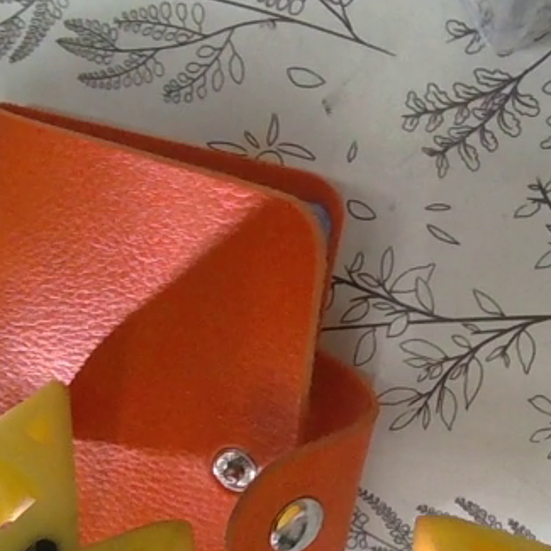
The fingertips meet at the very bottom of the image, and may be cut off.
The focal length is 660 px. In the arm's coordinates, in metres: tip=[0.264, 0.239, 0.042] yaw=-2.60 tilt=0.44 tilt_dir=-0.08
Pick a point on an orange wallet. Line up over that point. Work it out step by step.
Orange wallet: pixel (153, 272)
Where the gripper would land: (328, 514)
Gap right in the image ~ -0.030 m
Gap up in the image ~ 0.037 m
Image right, in the arm's axes = (cos(yaw), sin(yaw)) = (cos(-2.60), sin(-2.60)) = (-0.857, -0.516)
Image up, in the arm's axes = (-sin(yaw), cos(yaw)) = (0.516, -0.857)
Move = gap right * image right + gap up * image up = -0.030 * (-0.857, -0.516) + 0.037 * (0.516, -0.857) = (0.045, -0.016) m
Goal = tip + move = (0.264, 0.239) + (0.045, -0.016) = (0.309, 0.223) m
Distance to move = sqrt(0.045**2 + (-0.016)**2) = 0.048 m
Lined up before moving (within 0.02 m)? 0.048 >= 0.02, so no
